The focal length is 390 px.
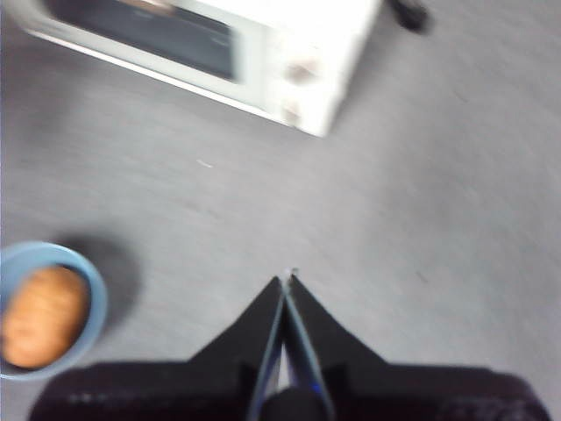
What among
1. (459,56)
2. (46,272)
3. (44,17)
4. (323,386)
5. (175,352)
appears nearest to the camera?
(323,386)

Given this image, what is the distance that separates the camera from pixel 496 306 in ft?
1.468

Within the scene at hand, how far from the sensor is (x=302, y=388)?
95mm

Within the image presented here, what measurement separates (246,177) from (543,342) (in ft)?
1.251

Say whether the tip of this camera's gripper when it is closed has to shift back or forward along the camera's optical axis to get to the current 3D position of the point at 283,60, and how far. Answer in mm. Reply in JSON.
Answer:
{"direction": "forward", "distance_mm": 214}

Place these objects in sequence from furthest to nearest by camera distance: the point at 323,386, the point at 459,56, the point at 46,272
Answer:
1. the point at 459,56
2. the point at 46,272
3. the point at 323,386

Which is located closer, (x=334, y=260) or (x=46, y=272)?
(x=46, y=272)

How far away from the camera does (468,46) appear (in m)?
0.537

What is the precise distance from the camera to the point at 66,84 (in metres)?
0.474

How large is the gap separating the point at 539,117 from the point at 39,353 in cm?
62.2

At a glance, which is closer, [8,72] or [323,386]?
[323,386]

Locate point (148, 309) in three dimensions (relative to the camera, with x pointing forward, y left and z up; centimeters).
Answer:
(41.6, 14.6, -10.5)

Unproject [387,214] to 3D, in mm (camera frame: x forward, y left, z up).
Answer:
(465, -118, -6)

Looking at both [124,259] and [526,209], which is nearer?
[124,259]

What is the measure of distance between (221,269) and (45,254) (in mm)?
171

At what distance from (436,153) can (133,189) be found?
0.364 meters

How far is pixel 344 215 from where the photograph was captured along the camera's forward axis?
461 millimetres

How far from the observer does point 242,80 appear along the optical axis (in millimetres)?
410

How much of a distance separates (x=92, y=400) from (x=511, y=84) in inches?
23.76

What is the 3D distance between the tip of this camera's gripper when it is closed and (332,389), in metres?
0.067

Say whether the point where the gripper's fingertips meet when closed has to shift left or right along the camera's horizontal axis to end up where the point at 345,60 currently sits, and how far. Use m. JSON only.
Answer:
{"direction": "right", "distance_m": 0.047}

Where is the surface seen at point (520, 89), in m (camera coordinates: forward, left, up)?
(0.525, -0.308, 0.159)

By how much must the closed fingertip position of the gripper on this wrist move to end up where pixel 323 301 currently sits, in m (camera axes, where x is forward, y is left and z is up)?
(0.299, -0.040, -0.075)

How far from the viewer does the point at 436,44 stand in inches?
21.01

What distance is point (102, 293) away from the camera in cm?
38.0

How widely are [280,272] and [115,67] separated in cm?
32.0

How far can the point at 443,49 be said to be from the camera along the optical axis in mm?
532
